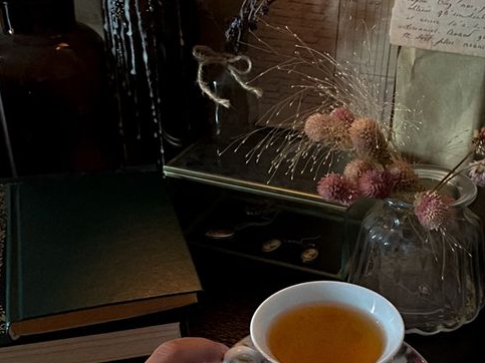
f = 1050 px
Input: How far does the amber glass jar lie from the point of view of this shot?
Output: 0.739 meters
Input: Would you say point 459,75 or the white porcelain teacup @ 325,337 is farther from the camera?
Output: Point 459,75
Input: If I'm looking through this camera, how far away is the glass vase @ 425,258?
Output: 0.692 meters
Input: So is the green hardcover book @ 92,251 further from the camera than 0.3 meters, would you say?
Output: Yes
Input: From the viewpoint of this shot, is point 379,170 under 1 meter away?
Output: Yes
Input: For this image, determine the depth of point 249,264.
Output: 0.747 meters
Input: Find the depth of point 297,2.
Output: 0.746 meters
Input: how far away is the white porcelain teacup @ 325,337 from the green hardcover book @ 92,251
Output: 0.154 meters
